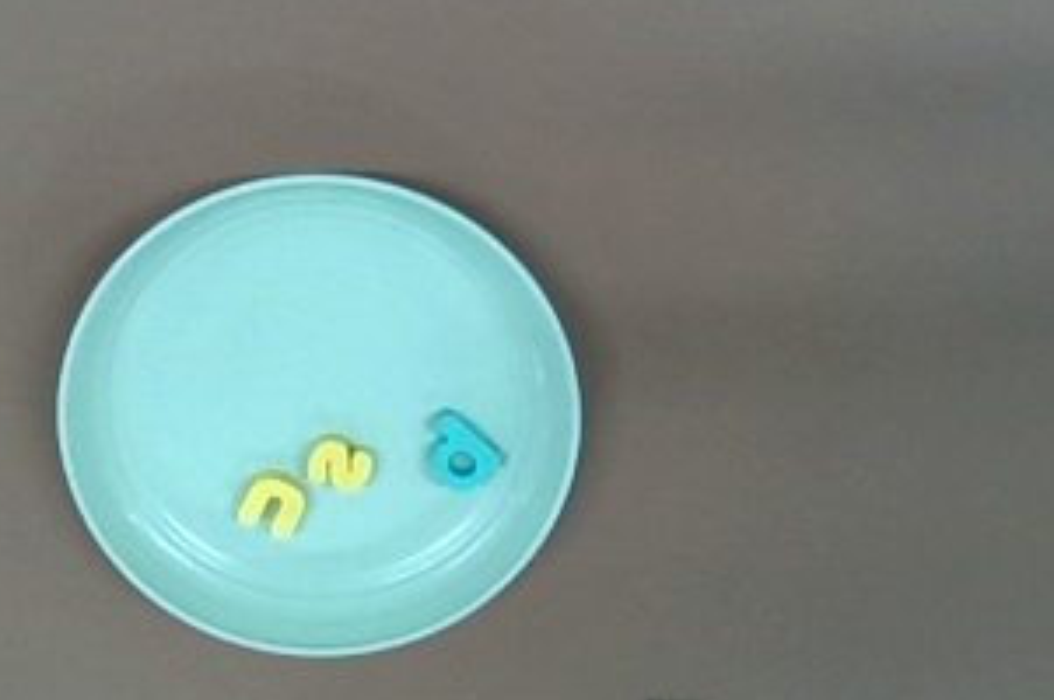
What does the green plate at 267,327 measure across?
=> The true width of the green plate at 267,327 is 19.9cm.
